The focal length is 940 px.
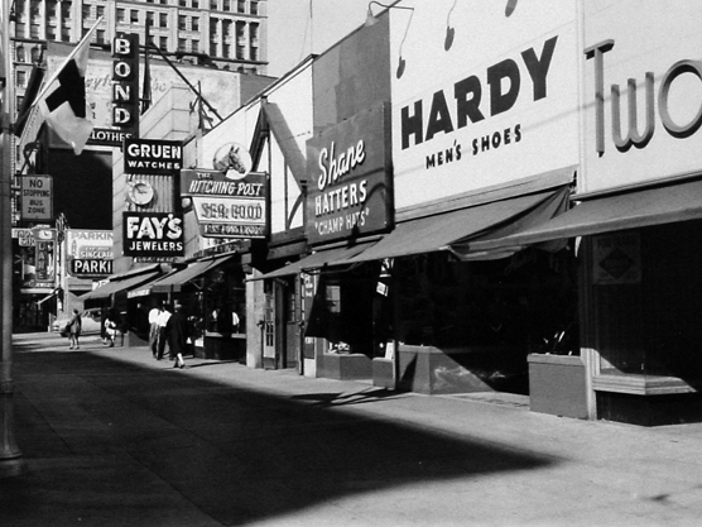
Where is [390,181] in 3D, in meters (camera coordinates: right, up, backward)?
(0.75, 1.54, -17.66)

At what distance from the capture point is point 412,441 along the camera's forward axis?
10.9 m

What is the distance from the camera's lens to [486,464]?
30.7ft

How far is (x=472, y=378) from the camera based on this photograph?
53.3 feet

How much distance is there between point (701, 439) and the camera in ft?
34.4

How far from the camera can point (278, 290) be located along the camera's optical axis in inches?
939

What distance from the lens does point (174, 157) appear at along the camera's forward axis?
30063 mm

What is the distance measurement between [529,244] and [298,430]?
3790 mm

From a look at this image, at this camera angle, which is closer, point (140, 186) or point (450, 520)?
point (450, 520)

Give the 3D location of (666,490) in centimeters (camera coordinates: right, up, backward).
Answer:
(267, -192, -797)

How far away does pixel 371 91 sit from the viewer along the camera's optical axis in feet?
60.8

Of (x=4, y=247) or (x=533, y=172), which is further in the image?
(x=533, y=172)

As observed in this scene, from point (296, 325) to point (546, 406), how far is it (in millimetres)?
11015

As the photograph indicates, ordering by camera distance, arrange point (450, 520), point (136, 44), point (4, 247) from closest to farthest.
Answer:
point (450, 520)
point (4, 247)
point (136, 44)

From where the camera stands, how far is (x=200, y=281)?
98.6 feet

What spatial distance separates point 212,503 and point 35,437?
497 cm

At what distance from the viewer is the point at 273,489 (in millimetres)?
8451

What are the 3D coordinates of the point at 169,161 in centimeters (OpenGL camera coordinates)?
(-578, 326, -3000)

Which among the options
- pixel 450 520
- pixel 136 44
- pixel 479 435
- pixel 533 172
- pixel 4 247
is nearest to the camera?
pixel 450 520

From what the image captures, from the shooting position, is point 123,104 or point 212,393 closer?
point 212,393

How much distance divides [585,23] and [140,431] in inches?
313

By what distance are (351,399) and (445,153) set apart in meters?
4.42

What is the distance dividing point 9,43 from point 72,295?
66.8 metres
